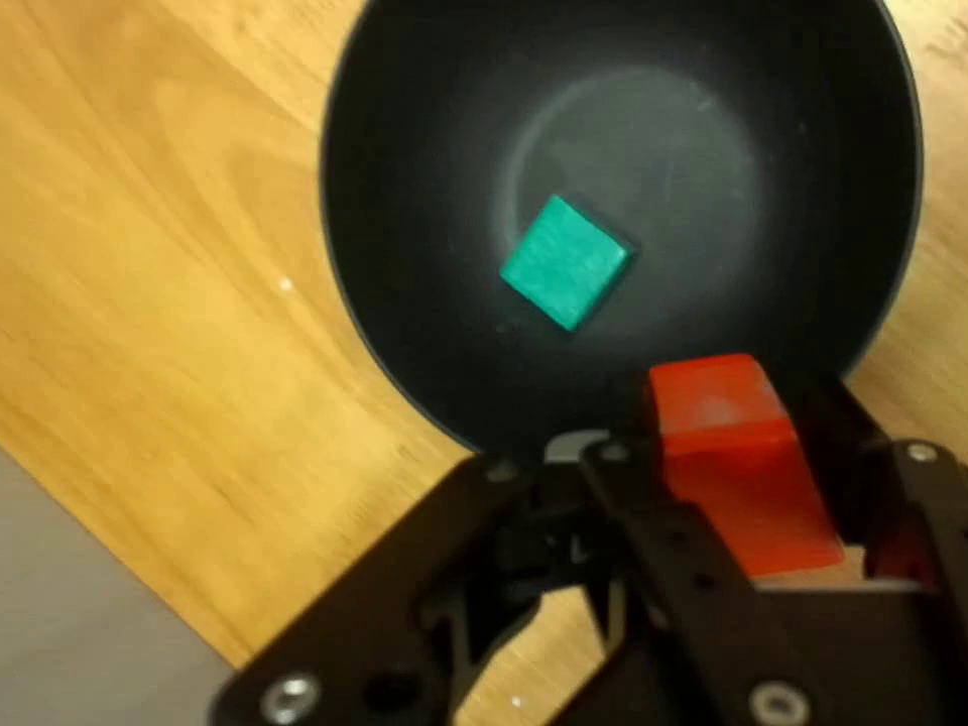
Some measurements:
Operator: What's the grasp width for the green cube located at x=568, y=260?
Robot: About 3.6 centimeters across.
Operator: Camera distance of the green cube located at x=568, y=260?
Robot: 26.4 centimeters.
